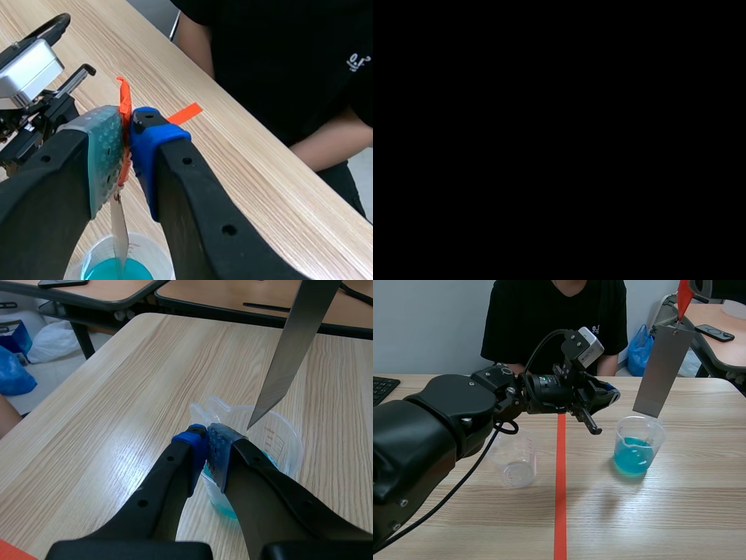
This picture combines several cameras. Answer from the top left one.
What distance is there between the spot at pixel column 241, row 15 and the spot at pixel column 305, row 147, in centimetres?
I get 29.3 centimetres.
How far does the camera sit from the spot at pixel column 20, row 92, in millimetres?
That's 212 millimetres.
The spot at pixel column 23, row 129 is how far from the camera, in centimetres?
Close to 26.3 centimetres.
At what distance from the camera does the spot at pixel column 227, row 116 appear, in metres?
The depth is 0.571 metres.
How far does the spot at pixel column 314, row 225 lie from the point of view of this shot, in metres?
That's 0.501 metres.
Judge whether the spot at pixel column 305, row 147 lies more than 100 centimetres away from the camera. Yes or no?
No
